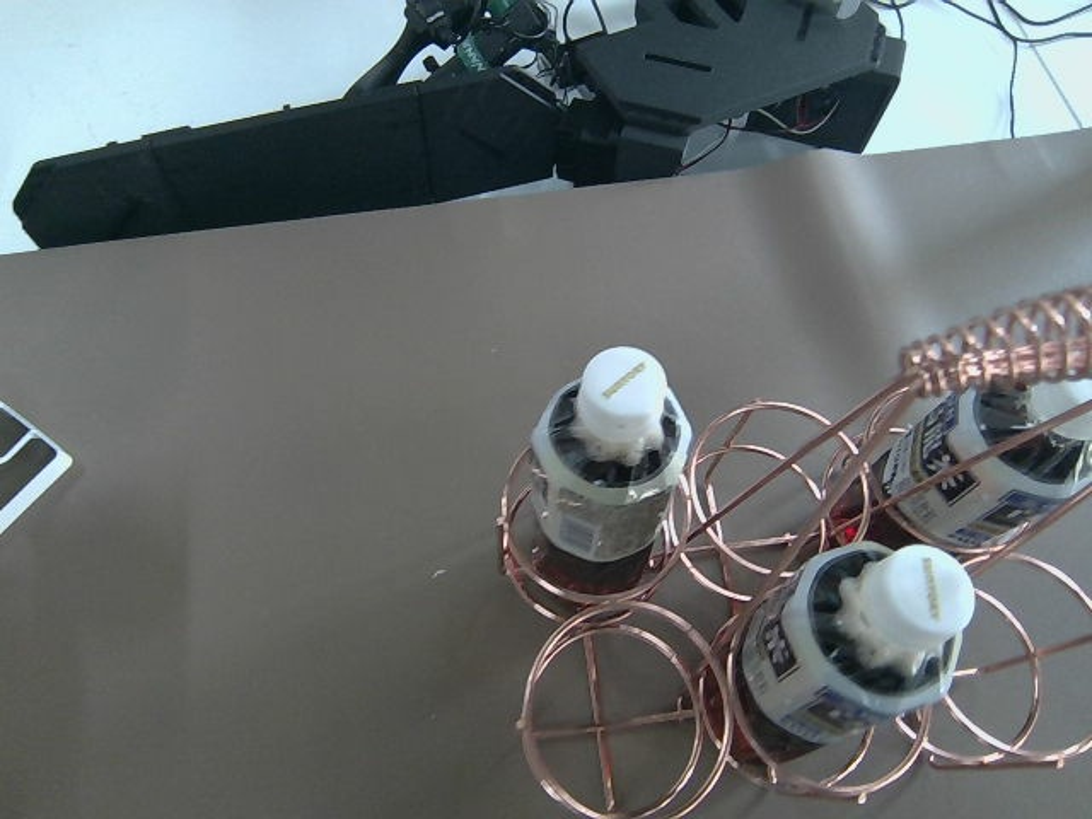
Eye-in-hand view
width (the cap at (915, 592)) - 35 mm.
